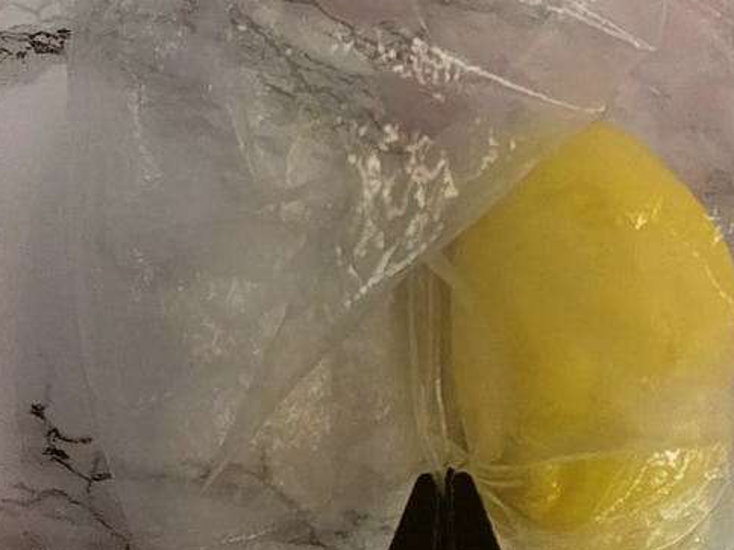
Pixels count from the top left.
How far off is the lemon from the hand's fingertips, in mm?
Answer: Roughly 52 mm
